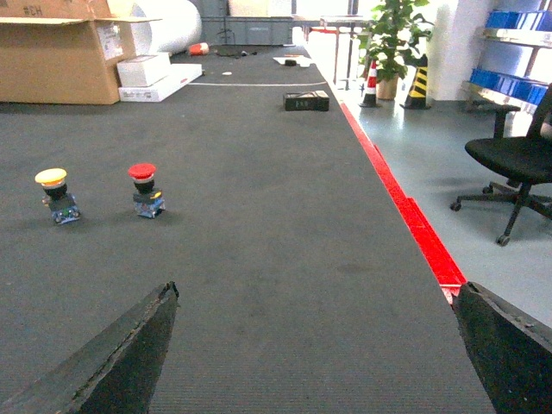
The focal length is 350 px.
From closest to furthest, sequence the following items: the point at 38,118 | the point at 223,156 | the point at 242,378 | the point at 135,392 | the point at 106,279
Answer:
1. the point at 135,392
2. the point at 242,378
3. the point at 106,279
4. the point at 223,156
5. the point at 38,118

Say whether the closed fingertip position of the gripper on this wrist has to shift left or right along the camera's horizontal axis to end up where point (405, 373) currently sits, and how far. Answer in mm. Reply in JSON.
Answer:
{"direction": "right", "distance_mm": 107}

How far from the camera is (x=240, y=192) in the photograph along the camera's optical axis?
62.9 centimetres

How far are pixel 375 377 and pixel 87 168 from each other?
0.672 meters

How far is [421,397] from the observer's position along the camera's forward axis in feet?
0.999

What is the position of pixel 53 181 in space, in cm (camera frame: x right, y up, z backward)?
(-32.3, 4.7, -48.9)

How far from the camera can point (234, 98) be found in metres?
1.247

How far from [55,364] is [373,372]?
0.979 feet

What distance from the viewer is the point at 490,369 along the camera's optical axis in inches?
3.38

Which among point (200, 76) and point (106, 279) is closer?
point (106, 279)

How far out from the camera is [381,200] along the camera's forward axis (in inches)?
24.24

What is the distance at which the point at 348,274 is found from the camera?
17.21 inches

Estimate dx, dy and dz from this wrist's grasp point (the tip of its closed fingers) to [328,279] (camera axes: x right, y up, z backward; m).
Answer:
(0.048, -0.057, -0.329)

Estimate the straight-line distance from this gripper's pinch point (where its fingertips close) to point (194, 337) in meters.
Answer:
0.289

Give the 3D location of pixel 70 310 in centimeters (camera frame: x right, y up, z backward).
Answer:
(-23.3, -10.6, -38.0)

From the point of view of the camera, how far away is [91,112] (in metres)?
1.078

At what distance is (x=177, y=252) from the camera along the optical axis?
1.550 feet

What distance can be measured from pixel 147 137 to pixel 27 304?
1.915 feet

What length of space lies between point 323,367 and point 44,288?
33.6 cm

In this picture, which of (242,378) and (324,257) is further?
(324,257)

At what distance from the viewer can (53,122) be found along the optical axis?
0.995 metres

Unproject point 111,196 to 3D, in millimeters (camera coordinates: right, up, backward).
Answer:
(-298, 33, -605)

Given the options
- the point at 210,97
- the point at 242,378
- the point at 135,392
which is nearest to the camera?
the point at 135,392

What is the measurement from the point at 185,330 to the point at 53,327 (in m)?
0.140

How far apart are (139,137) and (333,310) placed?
2.369 ft

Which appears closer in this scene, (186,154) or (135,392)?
(135,392)

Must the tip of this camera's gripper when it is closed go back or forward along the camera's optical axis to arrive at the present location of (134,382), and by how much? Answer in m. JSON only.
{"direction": "back", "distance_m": 0.024}
